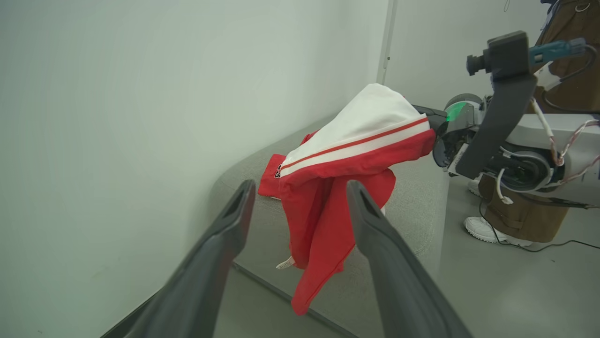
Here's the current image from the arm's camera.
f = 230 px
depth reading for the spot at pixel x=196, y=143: 572 mm
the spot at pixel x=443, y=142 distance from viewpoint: 250 mm
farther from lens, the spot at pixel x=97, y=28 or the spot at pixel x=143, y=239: the spot at pixel x=143, y=239
